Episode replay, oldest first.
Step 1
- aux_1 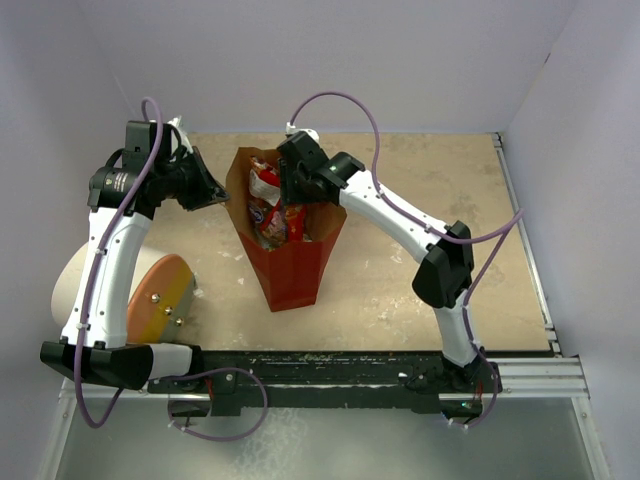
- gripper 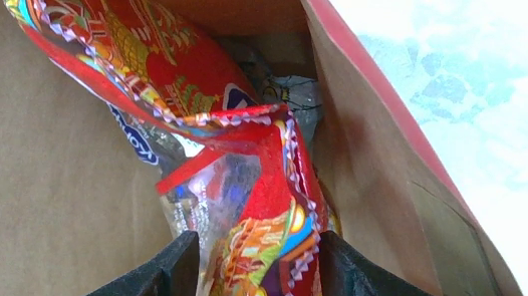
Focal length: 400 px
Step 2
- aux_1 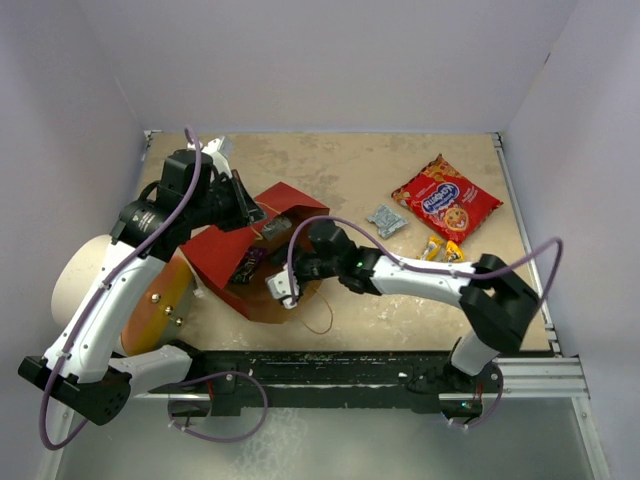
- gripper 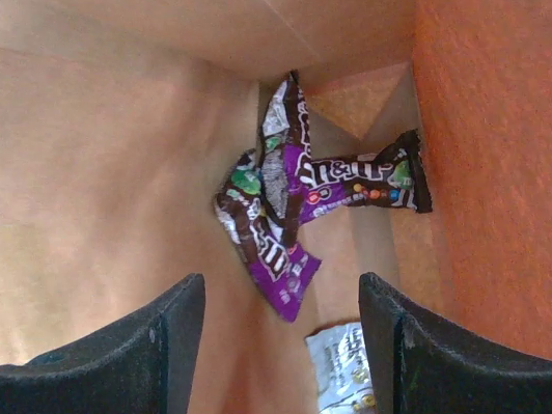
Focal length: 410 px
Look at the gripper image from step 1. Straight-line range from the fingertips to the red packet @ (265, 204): 0.022 m.
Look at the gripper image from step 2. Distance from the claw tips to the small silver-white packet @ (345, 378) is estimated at 0.216 m.
